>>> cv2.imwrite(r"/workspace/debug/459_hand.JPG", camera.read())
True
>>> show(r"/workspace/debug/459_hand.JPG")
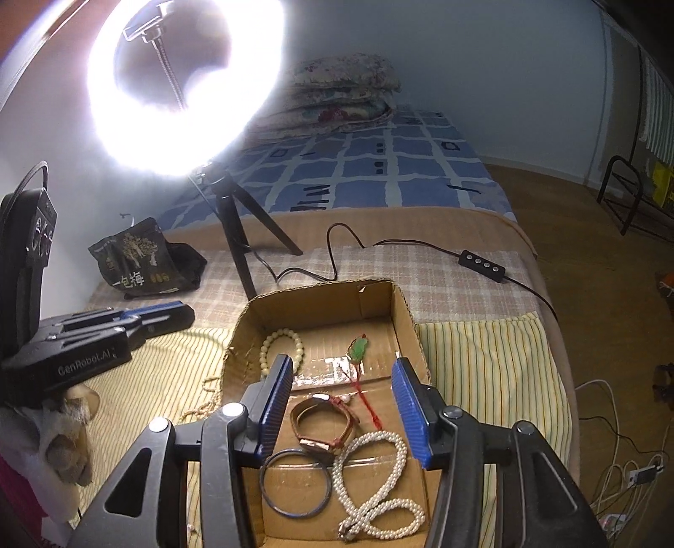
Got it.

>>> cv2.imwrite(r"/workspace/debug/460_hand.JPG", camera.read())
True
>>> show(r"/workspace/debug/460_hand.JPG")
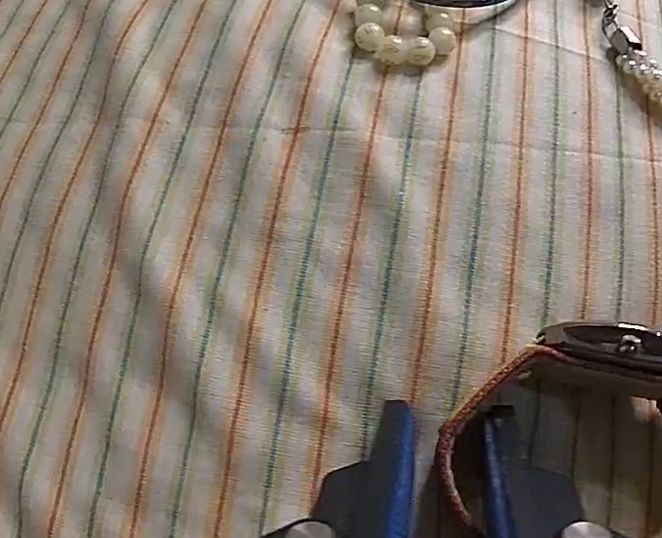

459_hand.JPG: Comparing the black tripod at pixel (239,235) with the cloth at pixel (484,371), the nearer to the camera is the cloth.
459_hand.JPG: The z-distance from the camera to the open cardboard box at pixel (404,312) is 0.24 metres.
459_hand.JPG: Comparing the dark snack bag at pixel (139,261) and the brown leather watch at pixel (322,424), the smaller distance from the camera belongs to the brown leather watch.
